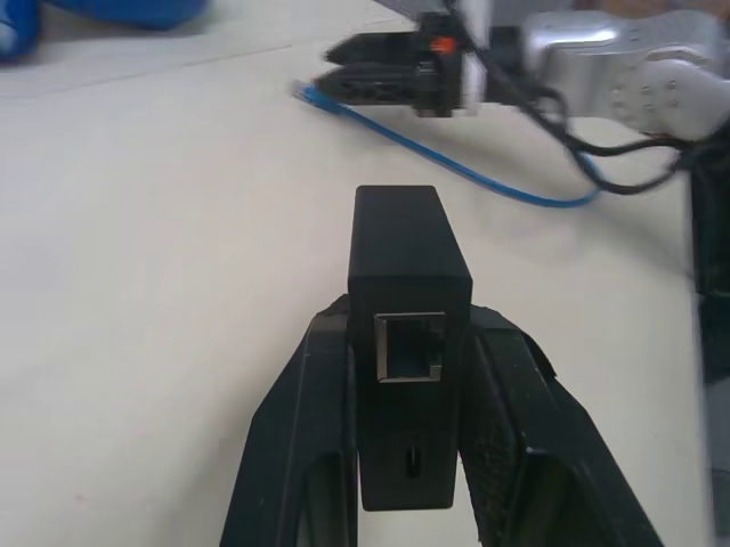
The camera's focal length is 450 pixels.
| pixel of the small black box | (408, 274) |
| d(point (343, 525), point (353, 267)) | 0.04m |
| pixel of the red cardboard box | not in this picture |
